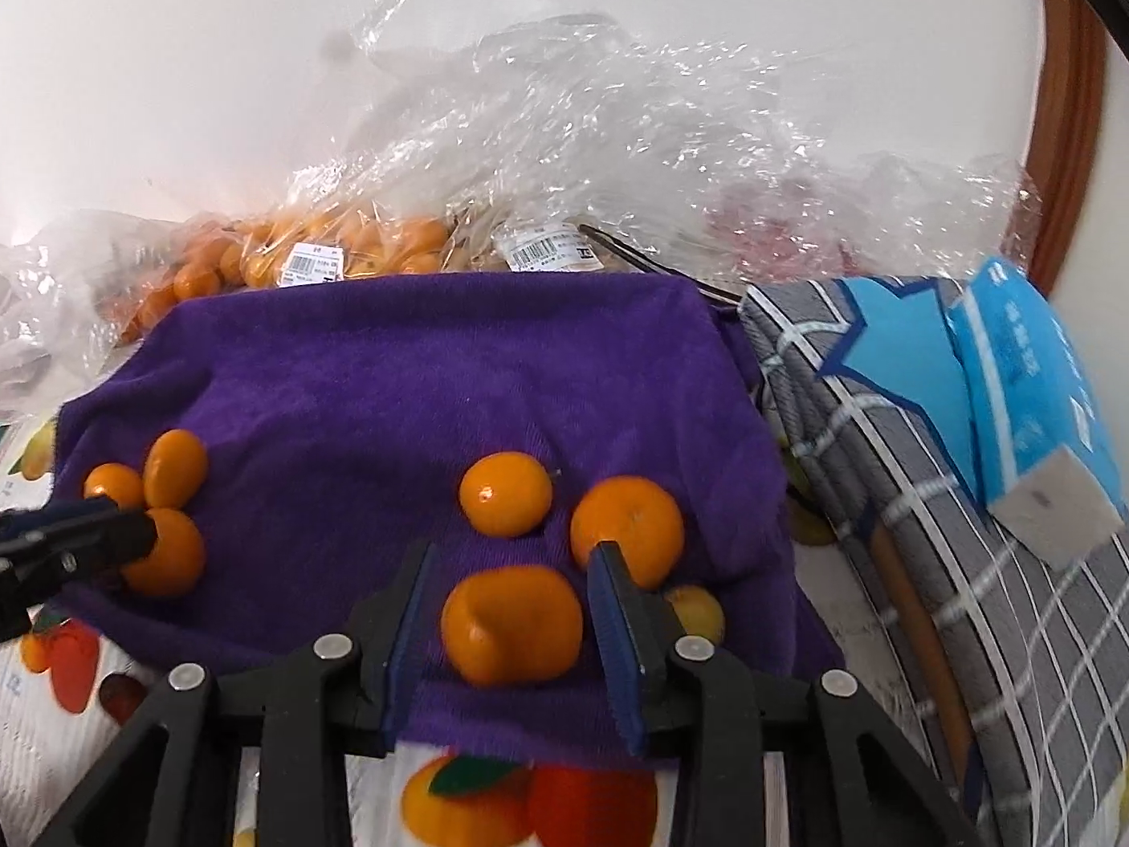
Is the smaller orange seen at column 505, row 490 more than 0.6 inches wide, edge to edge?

Yes

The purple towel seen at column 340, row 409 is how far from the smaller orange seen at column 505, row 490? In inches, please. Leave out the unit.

4.4

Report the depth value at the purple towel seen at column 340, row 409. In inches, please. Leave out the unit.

9.4

